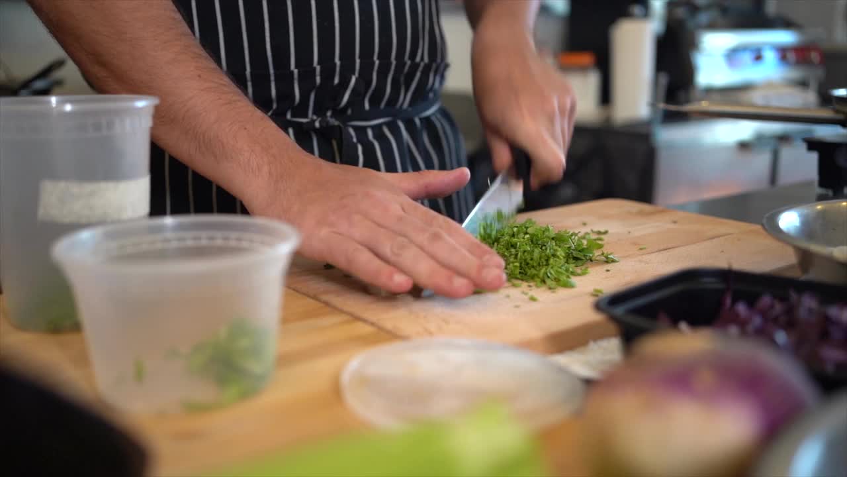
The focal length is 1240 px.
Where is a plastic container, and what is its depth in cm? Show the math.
Pixel: (180, 307)
Opposite edges: (79, 315), (281, 296)
Size in pixels = √((281 − 79)² + (315 − 296)²) = 203 px
True size ≈ 10.8 cm
Depth = focal length × true size / size in pixels = 1240 × 10.8 / 203 = 66.0 cm
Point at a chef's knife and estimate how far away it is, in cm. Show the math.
Pixel: (490, 204)
Opposite edges: (384, 295), (529, 158)
Size in pixels = √((529 − 384)² + (295 − 158)²) = 199 px
True size ≈ 16.1 cm
Depth = focal length × true size / size in pixels = 1240 × 16.1 / 199 = 100.3 cm
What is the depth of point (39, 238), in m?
0.763
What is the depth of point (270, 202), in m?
0.866
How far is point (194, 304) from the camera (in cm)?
64.9
